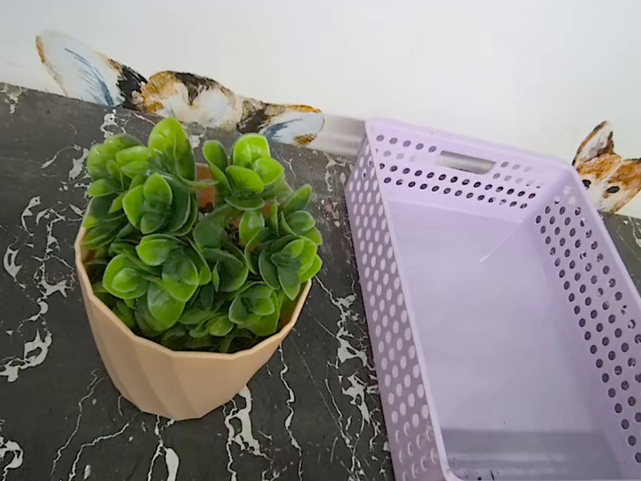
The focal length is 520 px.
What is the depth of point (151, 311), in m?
0.288
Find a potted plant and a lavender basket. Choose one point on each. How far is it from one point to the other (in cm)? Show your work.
Potted plant: pixel (198, 240), depth ≈ 27.3 cm
Lavender basket: pixel (537, 405), depth ≈ 48.4 cm
Offset in the image plane ≈ 29.8 cm
Depth offset = 48.4 - 27.3 = 21.1 cm
Straight-line distance = √(offset in the image plane² + depth offset²) = √(29.8² + 21.1²) = 36.5 cm
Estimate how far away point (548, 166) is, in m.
0.556
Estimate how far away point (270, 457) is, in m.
0.383
